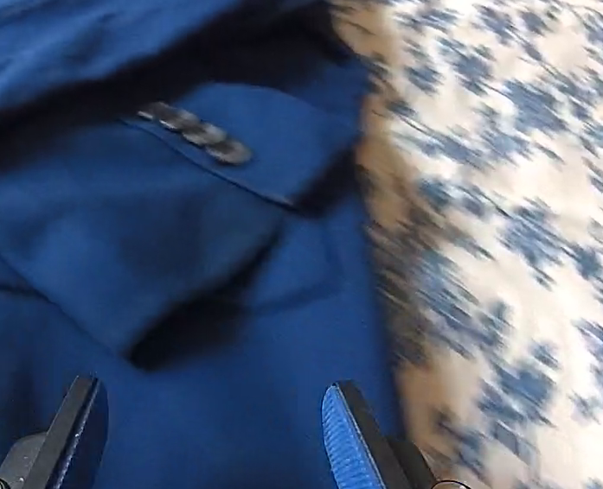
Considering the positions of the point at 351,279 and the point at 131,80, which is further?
the point at 131,80

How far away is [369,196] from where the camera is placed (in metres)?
0.241

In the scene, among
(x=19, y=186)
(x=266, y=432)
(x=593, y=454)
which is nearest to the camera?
(x=266, y=432)

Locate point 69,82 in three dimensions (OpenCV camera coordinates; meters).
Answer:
(-0.102, -0.074, 0.215)

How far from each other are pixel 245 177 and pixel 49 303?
0.088m

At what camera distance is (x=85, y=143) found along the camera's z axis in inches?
8.17

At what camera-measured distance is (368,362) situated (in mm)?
152

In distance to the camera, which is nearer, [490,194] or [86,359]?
[86,359]

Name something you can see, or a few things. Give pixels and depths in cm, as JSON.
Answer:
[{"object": "jacket", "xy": [22, 163], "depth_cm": 19.4}]

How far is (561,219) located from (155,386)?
0.212 metres

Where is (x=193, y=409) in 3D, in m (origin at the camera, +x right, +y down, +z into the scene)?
(-0.029, 0.046, 0.141)

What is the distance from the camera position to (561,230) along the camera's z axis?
0.806ft

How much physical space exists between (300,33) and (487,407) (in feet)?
0.740

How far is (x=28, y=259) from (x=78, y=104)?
0.285 ft

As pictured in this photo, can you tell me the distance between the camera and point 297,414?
0.475 ft

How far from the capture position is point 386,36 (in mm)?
342

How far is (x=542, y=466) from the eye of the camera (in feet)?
0.516

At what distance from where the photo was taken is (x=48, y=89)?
209 mm
